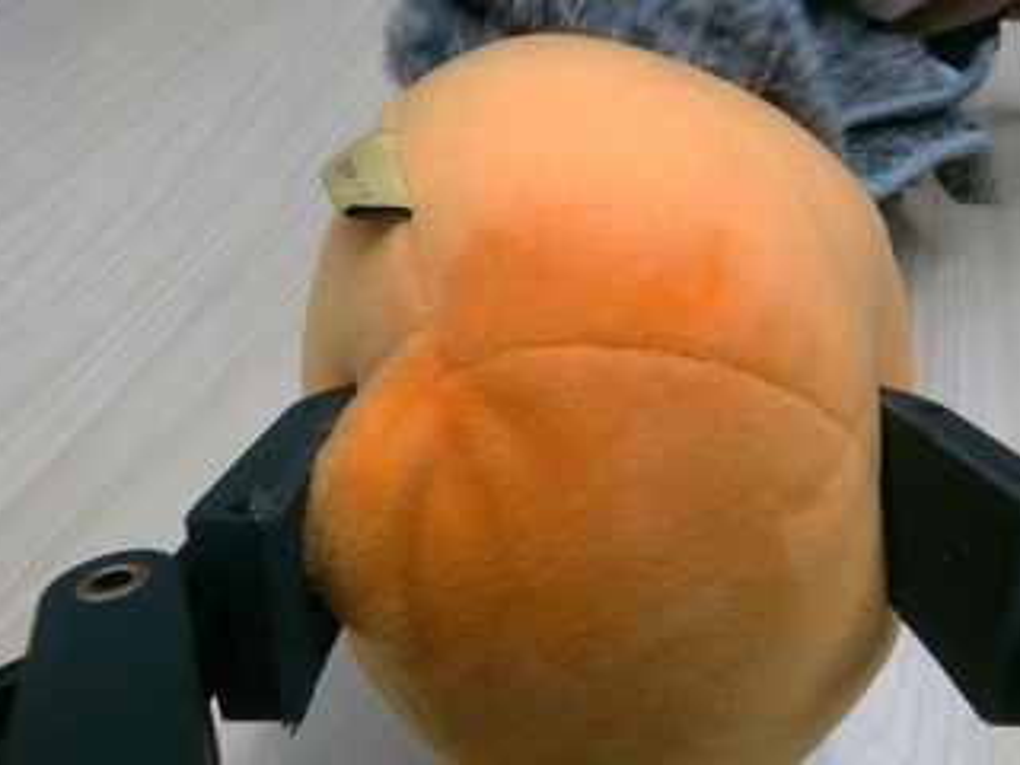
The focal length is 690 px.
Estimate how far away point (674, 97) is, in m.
0.080
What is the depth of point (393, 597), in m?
0.071
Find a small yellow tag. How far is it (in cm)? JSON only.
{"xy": [361, 176], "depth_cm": 7.9}
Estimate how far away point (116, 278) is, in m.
0.250
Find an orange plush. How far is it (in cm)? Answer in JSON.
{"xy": [616, 333], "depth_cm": 6.8}
